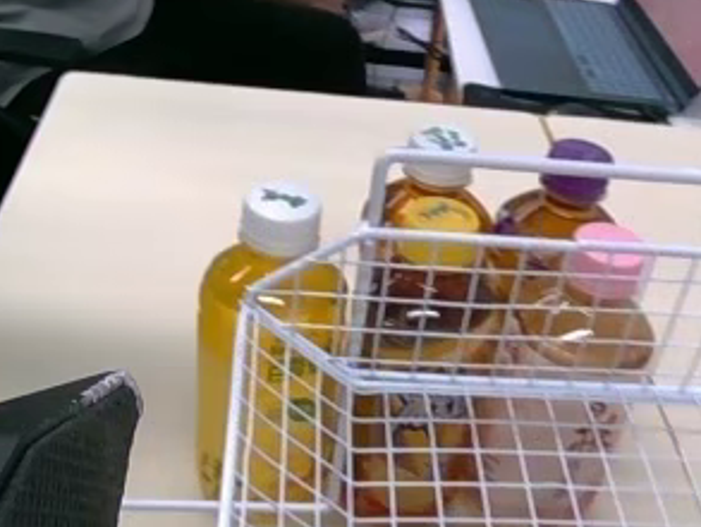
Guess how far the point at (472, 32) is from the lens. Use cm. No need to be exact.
About 123 centimeters.
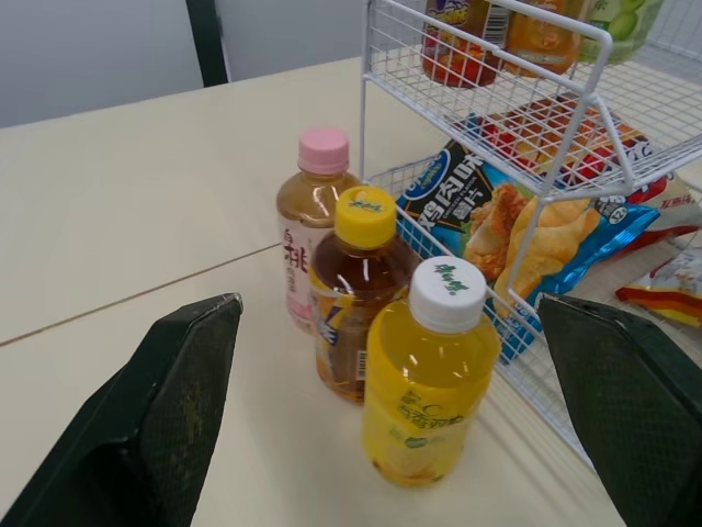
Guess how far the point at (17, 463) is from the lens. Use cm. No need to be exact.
About 26 centimeters.
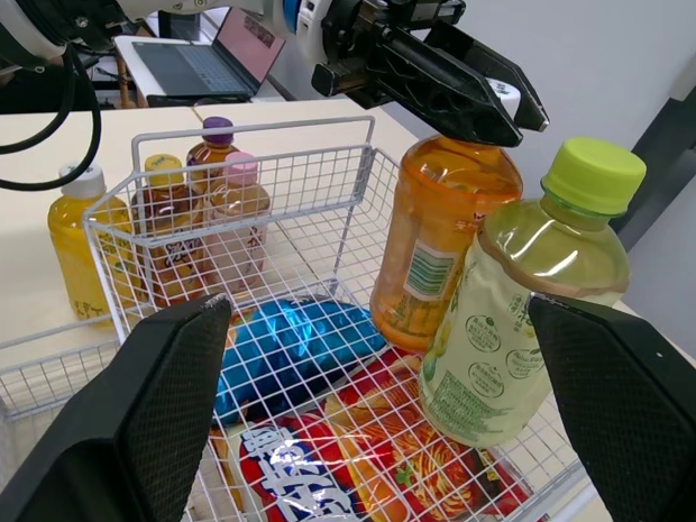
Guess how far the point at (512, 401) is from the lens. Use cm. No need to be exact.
About 19 centimeters.
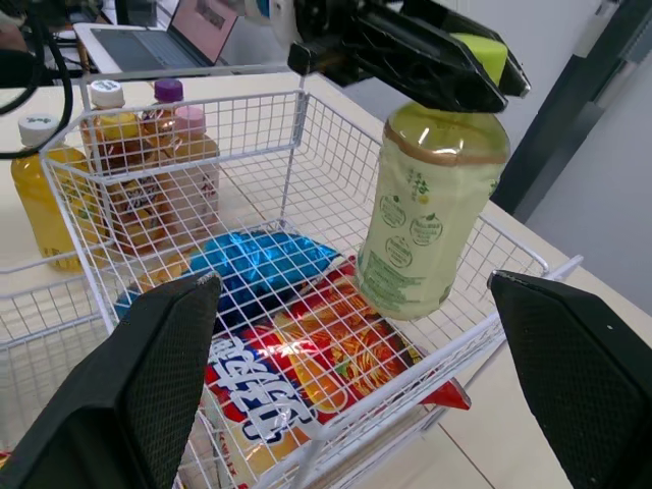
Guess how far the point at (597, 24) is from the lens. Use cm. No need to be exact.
About 59 centimeters.
